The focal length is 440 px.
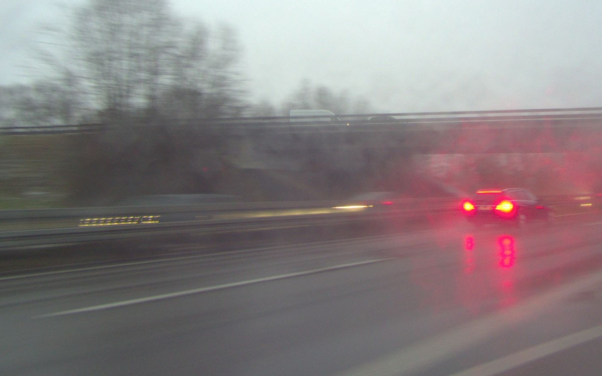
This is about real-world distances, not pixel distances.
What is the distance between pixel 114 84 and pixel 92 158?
30.6 ft

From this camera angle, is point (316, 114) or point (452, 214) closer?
point (452, 214)

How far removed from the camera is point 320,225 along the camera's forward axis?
14.4 meters

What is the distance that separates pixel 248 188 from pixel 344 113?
11181 millimetres

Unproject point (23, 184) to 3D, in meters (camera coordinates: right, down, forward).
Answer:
(-20.62, -0.29, 32.78)

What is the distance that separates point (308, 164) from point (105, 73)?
67.1ft

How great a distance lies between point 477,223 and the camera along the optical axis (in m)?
14.9

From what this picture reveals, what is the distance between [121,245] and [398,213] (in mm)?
10081

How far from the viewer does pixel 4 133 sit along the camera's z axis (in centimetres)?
4210

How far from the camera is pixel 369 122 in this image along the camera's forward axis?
38900 mm

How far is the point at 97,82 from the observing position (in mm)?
31283

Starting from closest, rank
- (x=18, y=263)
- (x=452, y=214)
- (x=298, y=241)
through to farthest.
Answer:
(x=18, y=263), (x=298, y=241), (x=452, y=214)

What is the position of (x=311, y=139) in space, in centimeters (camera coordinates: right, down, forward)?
(97, -434, 4028)

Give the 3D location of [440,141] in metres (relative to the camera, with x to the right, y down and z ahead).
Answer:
(12.47, -3.94, 38.52)

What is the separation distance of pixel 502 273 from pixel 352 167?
4244 centimetres

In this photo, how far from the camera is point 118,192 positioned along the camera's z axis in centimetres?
2999

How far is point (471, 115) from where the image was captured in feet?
123

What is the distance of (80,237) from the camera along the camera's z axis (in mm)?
9673

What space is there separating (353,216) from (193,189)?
63.5 ft

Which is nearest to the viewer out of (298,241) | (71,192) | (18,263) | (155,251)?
(18,263)

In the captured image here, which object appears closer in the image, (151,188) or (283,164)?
(151,188)

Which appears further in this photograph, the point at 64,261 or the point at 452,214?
the point at 452,214

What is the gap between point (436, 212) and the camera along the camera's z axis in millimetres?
15801
